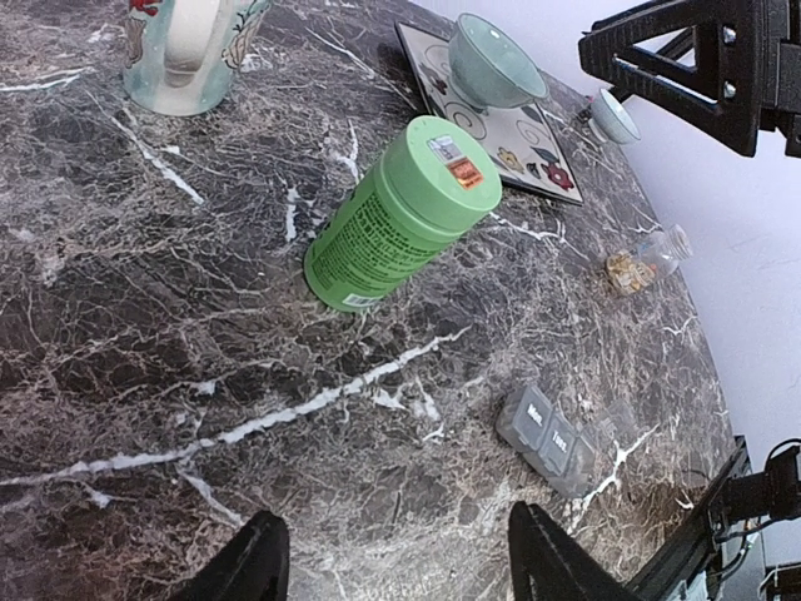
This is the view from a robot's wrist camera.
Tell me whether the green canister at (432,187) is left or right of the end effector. right
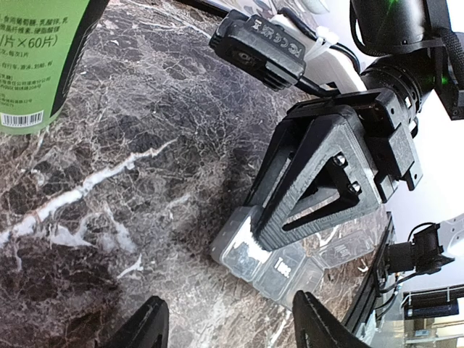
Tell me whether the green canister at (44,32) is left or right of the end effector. left
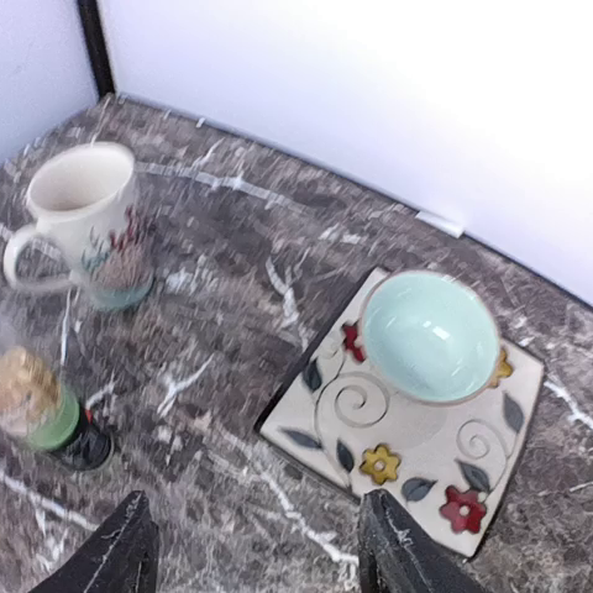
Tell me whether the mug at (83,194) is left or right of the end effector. left
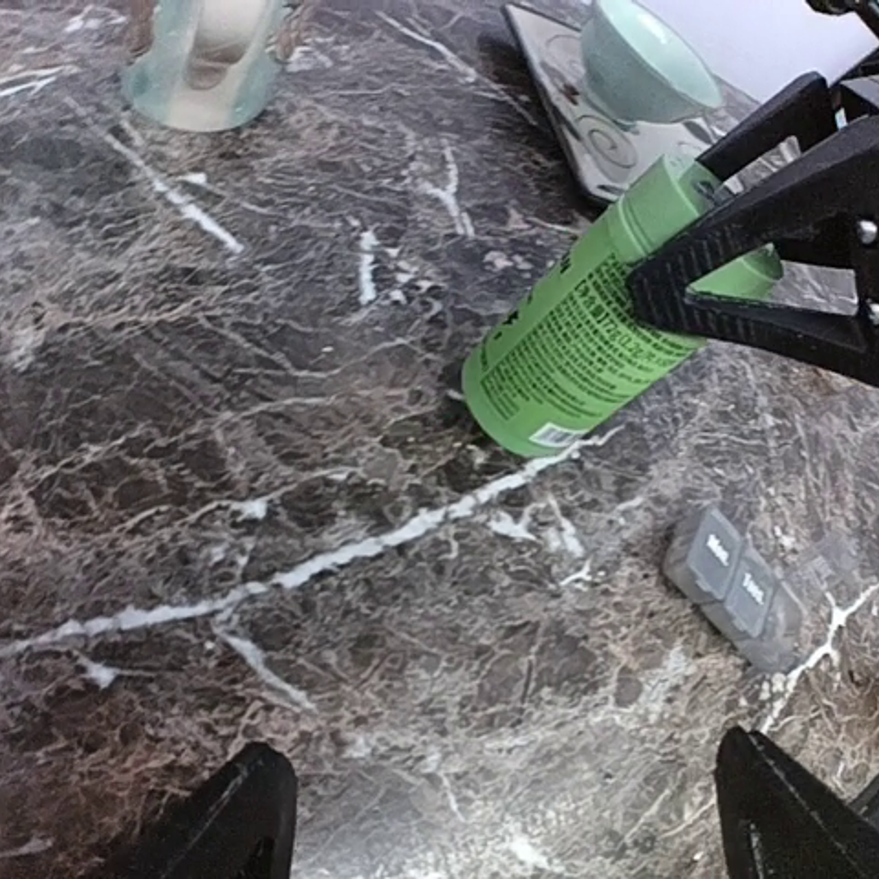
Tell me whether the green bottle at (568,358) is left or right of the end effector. right
